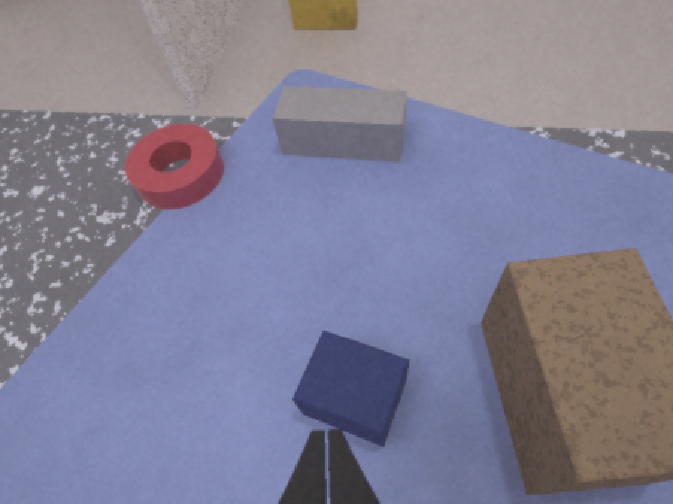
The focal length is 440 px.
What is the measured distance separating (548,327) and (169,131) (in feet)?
0.977

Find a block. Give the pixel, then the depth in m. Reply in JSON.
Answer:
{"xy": [352, 386], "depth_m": 0.208}

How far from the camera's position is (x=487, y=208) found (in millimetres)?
301

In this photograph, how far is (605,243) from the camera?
27.7 cm

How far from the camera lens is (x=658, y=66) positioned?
4.483 feet

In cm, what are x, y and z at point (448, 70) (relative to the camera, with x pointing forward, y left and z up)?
(145.2, -35.6, 57.1)

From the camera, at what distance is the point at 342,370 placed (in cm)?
21.3

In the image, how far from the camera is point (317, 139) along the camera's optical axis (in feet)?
1.072

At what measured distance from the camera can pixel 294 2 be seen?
1.575m

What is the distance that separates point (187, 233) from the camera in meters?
0.315

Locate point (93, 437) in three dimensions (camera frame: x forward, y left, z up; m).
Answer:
(0.241, 0.136, -0.105)

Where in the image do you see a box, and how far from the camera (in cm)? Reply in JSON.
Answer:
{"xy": [599, 378], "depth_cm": 16.9}

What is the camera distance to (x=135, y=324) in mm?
278
